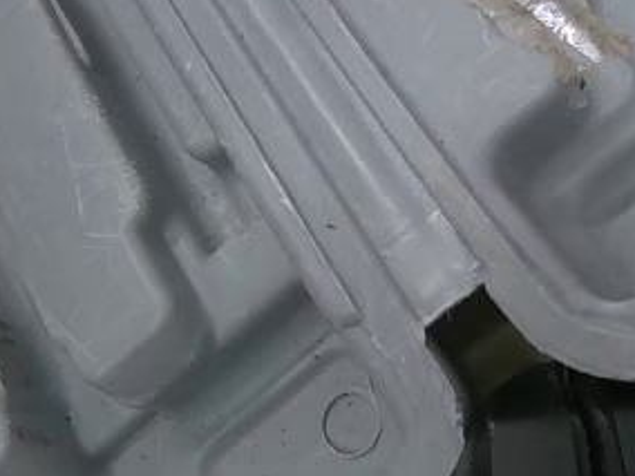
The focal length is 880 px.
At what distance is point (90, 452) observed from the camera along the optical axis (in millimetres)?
120

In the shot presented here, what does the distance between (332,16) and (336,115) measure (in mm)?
13

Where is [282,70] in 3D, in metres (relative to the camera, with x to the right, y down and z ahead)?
(-0.004, -0.020, 0.108)

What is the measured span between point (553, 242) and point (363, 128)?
2.5 centimetres

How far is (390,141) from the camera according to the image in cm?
10.0

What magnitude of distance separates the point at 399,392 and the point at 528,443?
0.02 metres

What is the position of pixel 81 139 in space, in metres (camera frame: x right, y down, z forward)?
(-0.030, -0.012, 0.123)

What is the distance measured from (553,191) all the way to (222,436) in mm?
51

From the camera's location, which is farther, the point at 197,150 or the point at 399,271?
the point at 197,150

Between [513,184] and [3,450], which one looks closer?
[513,184]

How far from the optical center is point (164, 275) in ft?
0.37

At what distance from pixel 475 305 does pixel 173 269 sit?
0.135 feet

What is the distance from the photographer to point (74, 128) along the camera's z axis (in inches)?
4.87

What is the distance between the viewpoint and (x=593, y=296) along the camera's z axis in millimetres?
83

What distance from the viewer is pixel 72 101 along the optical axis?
4.93 inches

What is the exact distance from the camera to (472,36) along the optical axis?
0.10 metres

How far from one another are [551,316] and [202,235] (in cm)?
4.9

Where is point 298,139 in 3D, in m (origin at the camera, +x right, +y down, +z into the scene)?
(-0.002, -0.011, 0.103)

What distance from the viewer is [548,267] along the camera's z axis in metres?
0.09

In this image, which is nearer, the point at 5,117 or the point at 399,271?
the point at 399,271

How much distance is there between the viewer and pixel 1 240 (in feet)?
0.45
